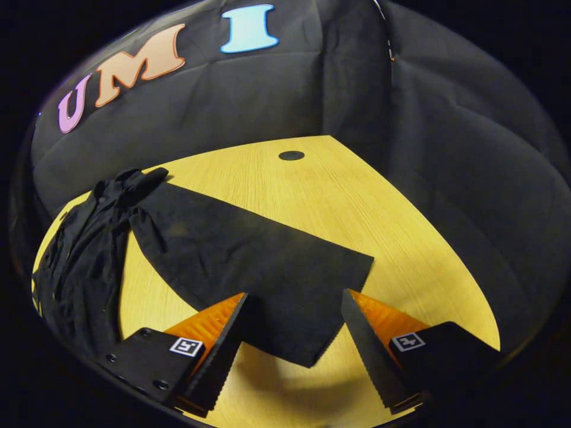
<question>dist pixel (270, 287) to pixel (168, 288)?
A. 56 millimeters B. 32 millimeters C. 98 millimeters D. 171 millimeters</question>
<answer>C. 98 millimeters</answer>
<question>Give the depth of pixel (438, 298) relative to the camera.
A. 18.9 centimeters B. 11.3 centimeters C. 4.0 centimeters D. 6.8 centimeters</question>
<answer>B. 11.3 centimeters</answer>
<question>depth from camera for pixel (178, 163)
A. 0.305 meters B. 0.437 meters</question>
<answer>B. 0.437 meters</answer>
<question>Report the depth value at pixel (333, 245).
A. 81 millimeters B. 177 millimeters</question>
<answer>B. 177 millimeters</answer>
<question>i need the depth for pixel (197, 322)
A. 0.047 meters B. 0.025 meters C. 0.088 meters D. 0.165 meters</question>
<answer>C. 0.088 meters</answer>
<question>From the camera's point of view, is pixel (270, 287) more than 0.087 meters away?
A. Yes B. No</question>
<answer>A. Yes</answer>
